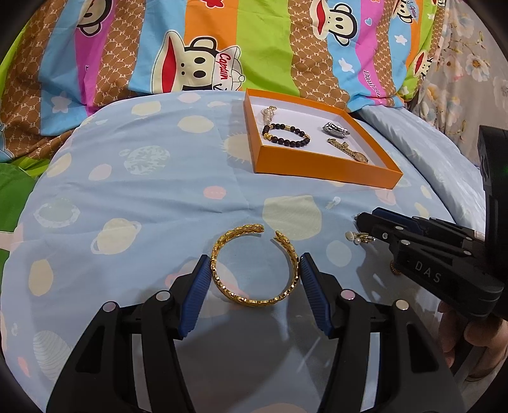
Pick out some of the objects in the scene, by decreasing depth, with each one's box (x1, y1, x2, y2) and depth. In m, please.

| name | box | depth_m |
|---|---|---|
| silver metal hair clip | [323, 122, 350, 139] | 0.299 |
| gold wristwatch | [327, 138, 368, 163] | 0.262 |
| dark beaded bracelet | [262, 123, 311, 148] | 0.241 |
| orange box | [244, 89, 403, 189] | 0.187 |

